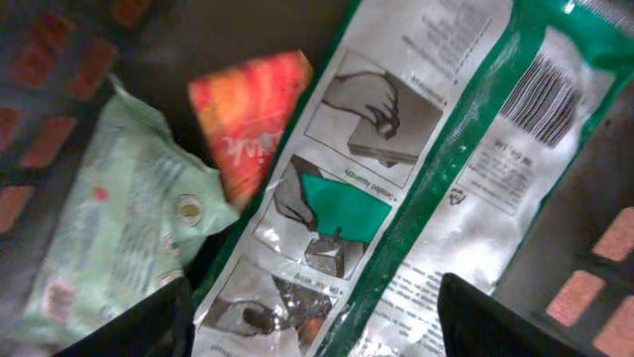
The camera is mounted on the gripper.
how far should the hand go to the side and up or down to be in front of the pale green packet at <146, 207>
Reply in plain English. Answer: 6.4 cm to the left and 1.0 cm up, roughly.
What is the projected distance from the fingertips to the pale green packet at <146, 207> along the approach direction? Reply in plain English. Answer: 3.2 cm.
